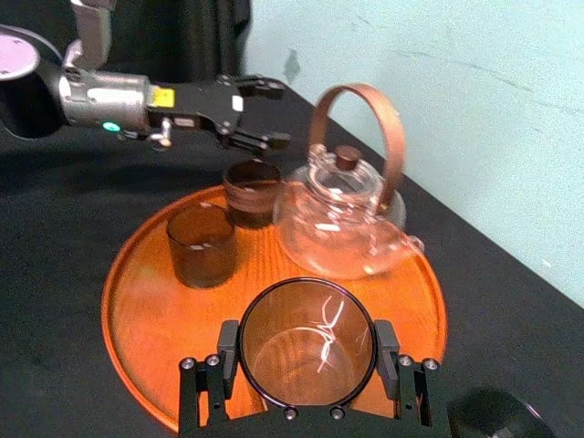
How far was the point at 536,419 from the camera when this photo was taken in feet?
0.806

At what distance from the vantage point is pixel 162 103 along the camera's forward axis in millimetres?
378

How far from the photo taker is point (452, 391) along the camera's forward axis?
0.977 ft

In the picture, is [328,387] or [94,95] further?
[94,95]

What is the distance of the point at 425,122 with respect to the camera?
518mm

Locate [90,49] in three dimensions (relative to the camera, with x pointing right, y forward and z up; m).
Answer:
(-0.185, 0.325, 0.160)

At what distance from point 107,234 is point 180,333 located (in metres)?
0.174

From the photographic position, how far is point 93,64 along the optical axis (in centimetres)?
33.9

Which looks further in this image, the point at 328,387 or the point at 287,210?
the point at 287,210

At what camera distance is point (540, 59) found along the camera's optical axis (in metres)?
0.365

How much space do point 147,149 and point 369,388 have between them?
484 mm

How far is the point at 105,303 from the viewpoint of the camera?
32.8 cm

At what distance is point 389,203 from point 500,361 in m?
0.174

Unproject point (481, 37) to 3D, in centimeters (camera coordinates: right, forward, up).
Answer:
(21.8, 41.4, 21.8)

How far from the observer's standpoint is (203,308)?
34.5 centimetres

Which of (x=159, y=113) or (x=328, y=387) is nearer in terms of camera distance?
(x=328, y=387)

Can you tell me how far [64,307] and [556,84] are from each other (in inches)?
20.90

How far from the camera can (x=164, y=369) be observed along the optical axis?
0.295m

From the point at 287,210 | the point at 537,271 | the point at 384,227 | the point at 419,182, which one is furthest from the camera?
the point at 419,182

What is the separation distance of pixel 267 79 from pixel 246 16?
0.641m

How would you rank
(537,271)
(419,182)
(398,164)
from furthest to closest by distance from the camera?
(419,182), (537,271), (398,164)

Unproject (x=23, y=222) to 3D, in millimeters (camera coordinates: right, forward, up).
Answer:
(-324, 426, 3)

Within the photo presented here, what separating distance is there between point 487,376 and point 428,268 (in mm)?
118
